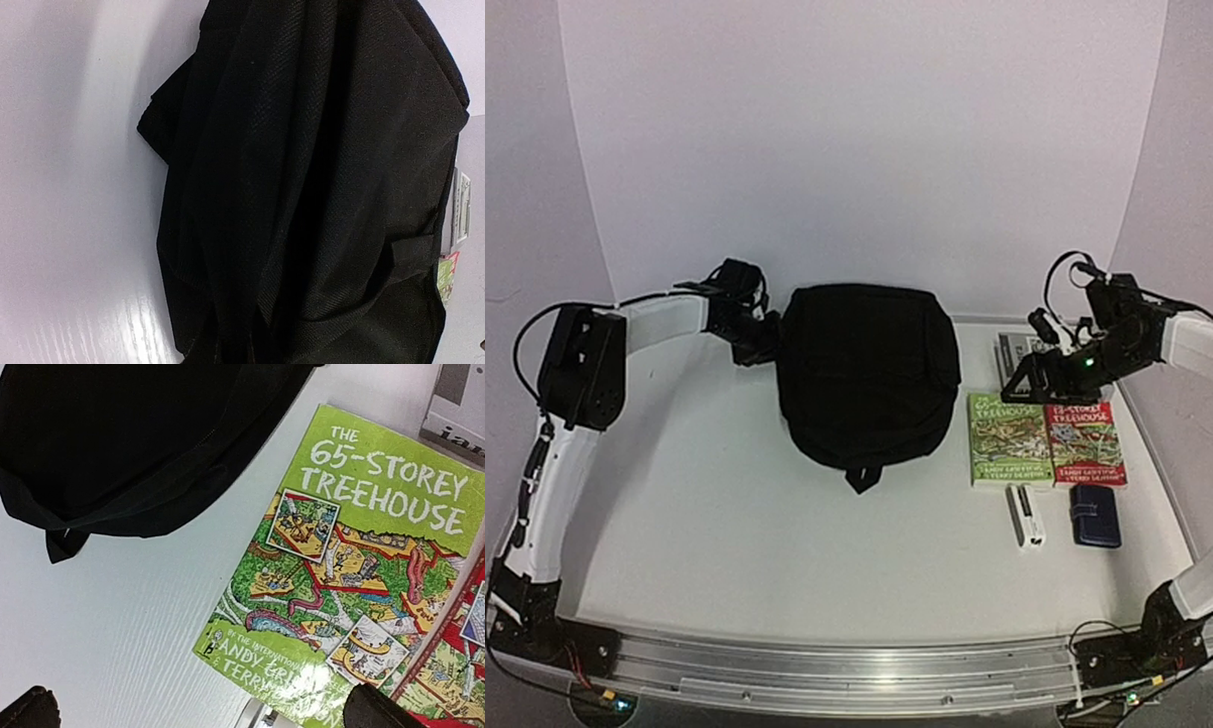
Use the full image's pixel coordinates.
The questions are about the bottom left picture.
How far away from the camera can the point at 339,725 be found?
20.0 centimetres

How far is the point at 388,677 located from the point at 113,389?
313mm

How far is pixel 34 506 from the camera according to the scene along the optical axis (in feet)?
0.896

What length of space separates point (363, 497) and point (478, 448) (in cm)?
8.8

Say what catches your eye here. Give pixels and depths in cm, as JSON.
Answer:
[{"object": "green book", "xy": [348, 563], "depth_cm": 20.9}]

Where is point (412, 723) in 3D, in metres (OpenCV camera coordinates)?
(0.040, 0.041, 0.068)

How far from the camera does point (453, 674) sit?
0.624ft

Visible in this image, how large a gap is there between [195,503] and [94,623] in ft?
0.488

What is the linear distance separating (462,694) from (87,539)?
332 mm

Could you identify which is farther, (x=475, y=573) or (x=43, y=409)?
(x=43, y=409)

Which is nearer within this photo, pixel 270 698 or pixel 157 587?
pixel 270 698

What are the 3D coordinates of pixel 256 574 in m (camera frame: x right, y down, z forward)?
(0.009, 0.019, 0.228)

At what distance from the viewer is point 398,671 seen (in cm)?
19.1

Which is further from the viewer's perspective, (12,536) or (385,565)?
(12,536)

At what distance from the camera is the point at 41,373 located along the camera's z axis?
0.279 metres

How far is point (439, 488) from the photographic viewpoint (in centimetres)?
19.2

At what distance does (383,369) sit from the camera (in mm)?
230

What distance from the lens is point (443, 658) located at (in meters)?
0.193
